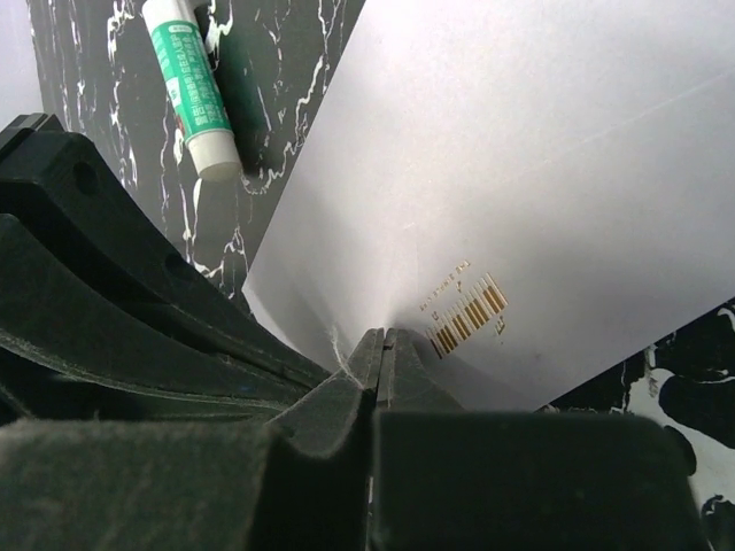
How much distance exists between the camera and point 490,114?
0.110 m

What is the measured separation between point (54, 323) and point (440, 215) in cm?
9.1

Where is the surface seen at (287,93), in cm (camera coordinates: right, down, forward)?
(-2.7, -6.3, 17.7)

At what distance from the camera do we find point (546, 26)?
9.6cm

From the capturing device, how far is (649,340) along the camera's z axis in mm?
94

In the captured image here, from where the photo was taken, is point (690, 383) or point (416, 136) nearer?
point (690, 383)

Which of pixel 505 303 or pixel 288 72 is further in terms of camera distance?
pixel 288 72

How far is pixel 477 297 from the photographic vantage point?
126mm

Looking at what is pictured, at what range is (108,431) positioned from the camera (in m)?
0.035

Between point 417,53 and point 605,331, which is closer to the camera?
point 605,331

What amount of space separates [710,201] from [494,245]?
47 mm

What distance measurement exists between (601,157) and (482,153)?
0.094ft

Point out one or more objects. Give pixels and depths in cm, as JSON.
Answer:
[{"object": "glue stick", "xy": [188, 86], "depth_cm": 20.5}]

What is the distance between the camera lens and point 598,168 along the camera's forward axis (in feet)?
0.307

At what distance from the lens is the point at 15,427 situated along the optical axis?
0.036 meters

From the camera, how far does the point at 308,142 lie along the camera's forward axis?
170 millimetres

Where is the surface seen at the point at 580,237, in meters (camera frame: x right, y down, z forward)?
(0.044, -0.008, 0.100)
